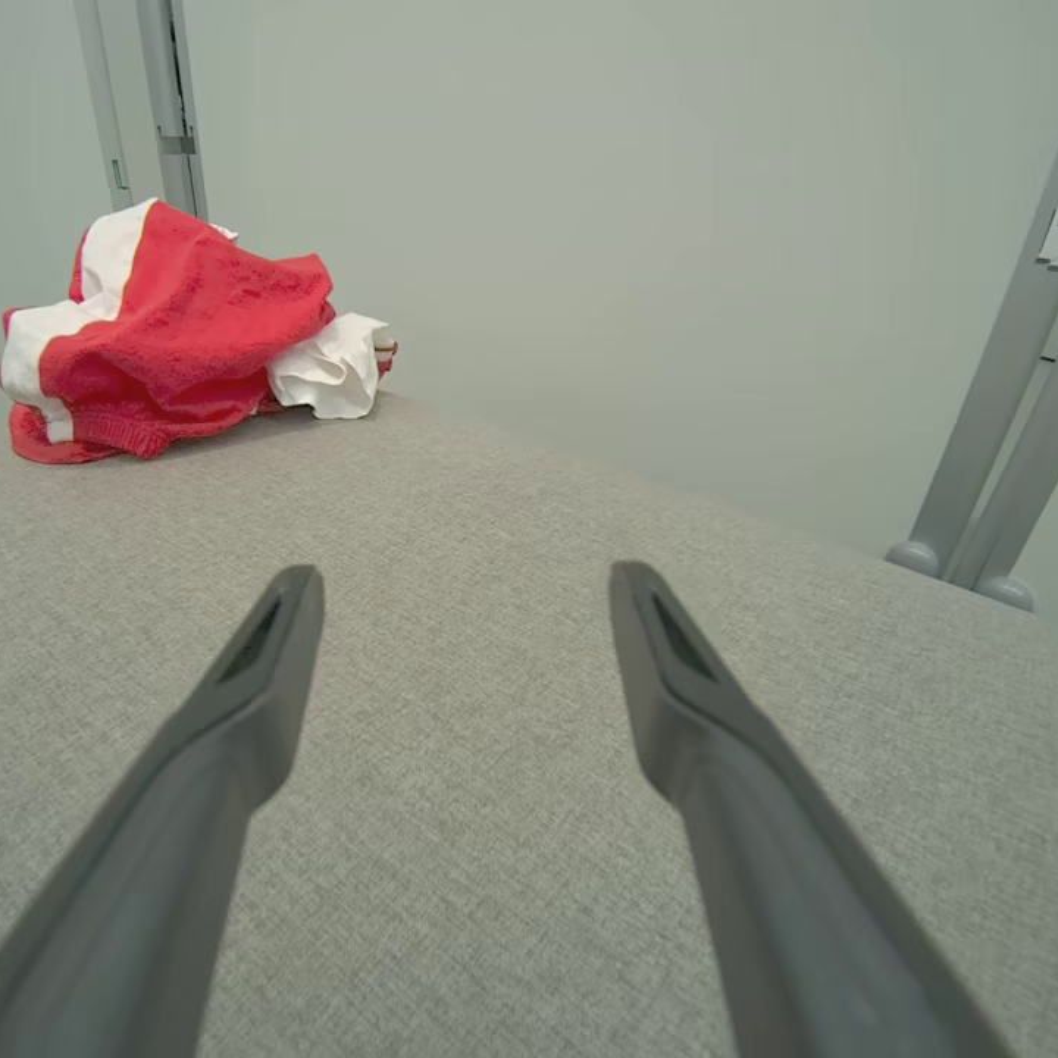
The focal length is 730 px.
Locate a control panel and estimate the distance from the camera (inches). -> This image doesn't seem to have a control panel in it.
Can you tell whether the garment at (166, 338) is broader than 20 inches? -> Nope.
